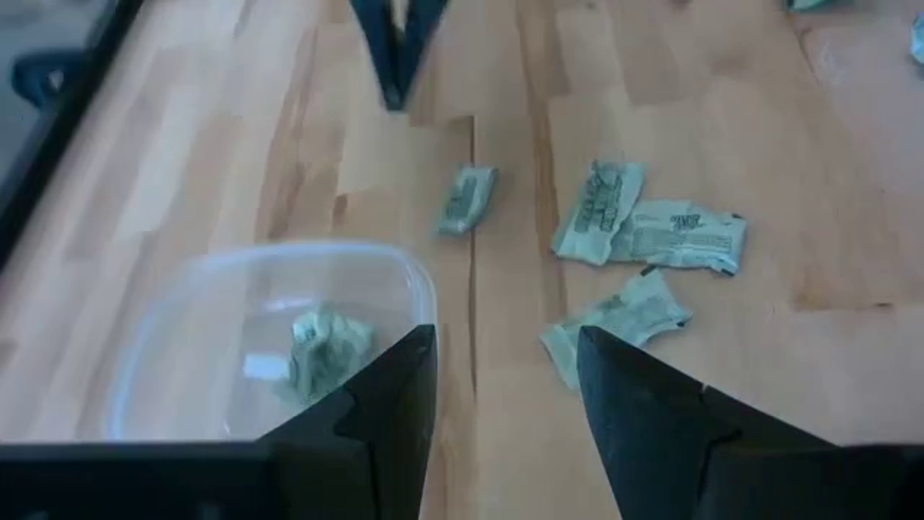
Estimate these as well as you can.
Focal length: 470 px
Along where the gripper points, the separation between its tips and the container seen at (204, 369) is 0.118 m.
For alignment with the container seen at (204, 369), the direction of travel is left.
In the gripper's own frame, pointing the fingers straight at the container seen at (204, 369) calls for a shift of 0.151 m left and 0.083 m down.
